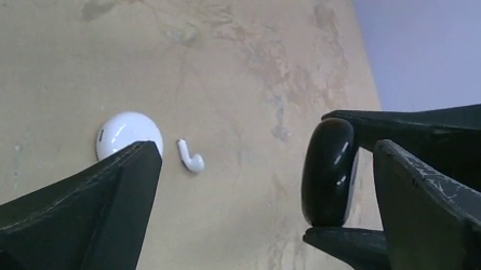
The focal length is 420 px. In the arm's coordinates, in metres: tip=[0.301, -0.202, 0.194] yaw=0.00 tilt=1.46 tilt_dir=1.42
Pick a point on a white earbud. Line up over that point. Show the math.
White earbud: at (195, 162)
Where the gripper would land: (13, 220)
Gap right in the picture ≈ 0.121 m
Gap up in the picture ≈ 0.069 m
Picture right, in the arm's axes = (cos(yaw), sin(yaw)) = (cos(0.00), sin(0.00)) = (1.000, 0.000)
Picture up, in the arm's axes = (-sin(yaw), cos(yaw)) = (0.000, 1.000)
Move = gap right × picture right + gap up × picture up = 0.121 × (1.000, 0.000) + 0.069 × (0.000, 1.000) = (0.121, 0.069) m
Target = tip + move = (0.301, -0.202) + (0.121, 0.069) = (0.422, -0.133) m
Length of the move = √(0.121² + 0.069²) = 0.139 m
Lined up to begin with (within 0.02 m)? 0.139 ≥ 0.02, so no
